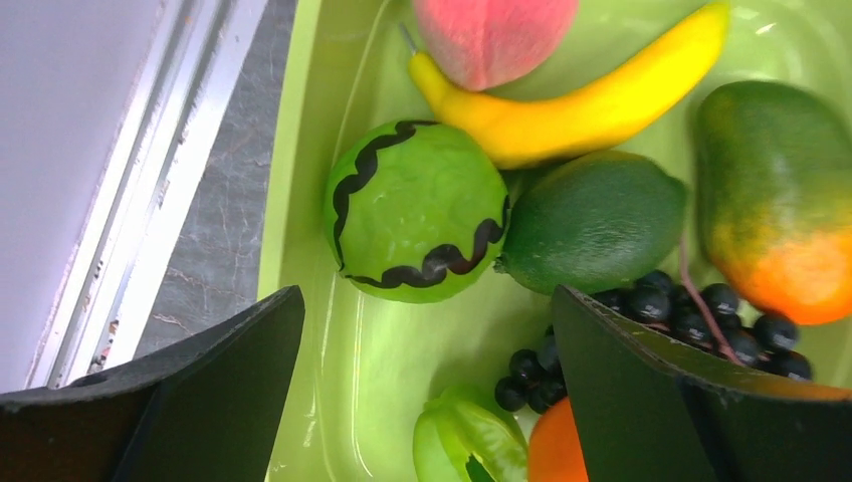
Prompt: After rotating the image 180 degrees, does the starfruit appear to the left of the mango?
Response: No

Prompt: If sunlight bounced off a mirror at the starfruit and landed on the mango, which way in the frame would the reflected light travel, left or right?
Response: Right

